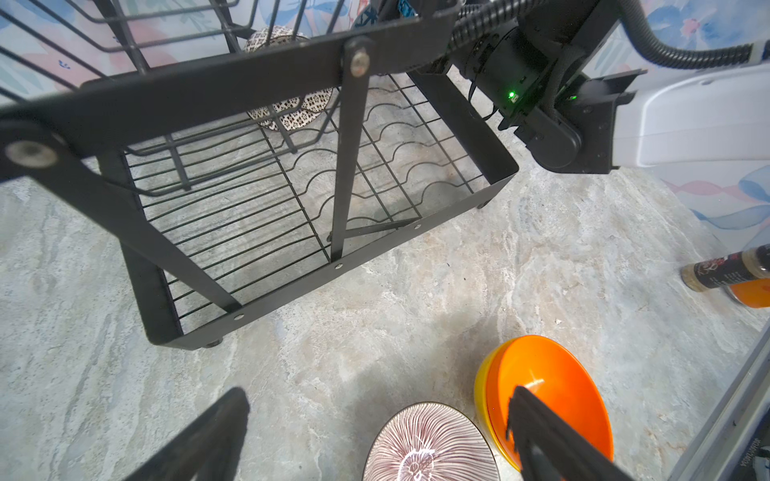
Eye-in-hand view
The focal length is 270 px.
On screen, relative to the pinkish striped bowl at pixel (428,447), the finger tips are higher.
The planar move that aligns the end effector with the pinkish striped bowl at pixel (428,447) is 0.05 m right and 0.19 m down.
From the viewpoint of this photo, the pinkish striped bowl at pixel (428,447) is 0.25 m away.
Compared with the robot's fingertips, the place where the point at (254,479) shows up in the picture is lower.
